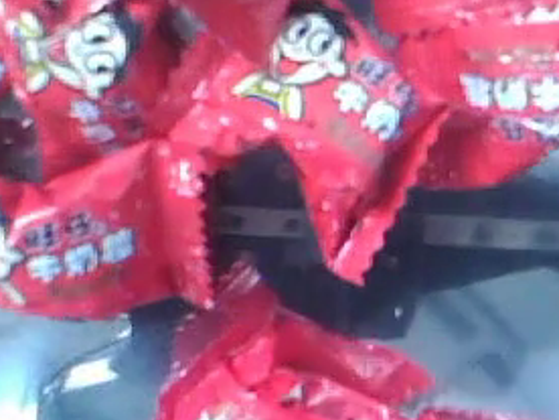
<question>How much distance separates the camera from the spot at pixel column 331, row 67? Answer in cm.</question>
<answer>12.4 centimeters</answer>
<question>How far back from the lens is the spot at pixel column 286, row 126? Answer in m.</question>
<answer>0.121 meters</answer>
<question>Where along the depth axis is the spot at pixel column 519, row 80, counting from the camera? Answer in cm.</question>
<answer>12.6 centimeters</answer>
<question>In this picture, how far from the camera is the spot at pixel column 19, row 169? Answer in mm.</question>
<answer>140 millimeters</answer>
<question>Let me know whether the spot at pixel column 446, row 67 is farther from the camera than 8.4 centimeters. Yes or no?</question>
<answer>yes</answer>
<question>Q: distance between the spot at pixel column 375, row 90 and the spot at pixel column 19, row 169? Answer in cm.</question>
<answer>5.2 centimeters</answer>
